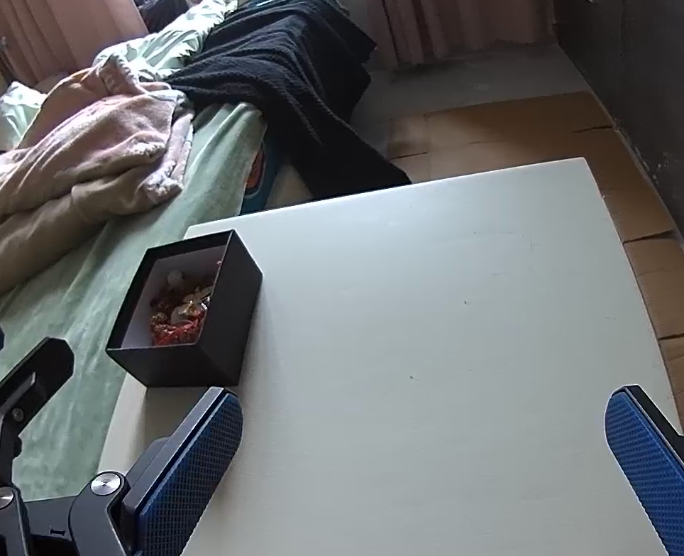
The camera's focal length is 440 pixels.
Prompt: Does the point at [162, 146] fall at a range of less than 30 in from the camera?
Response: Yes

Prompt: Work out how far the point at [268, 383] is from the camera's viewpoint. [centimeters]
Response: 32.3 cm

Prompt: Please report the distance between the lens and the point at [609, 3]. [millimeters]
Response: 813 mm

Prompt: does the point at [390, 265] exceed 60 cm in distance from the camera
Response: No

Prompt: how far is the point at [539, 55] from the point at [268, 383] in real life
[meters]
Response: 1.614 m

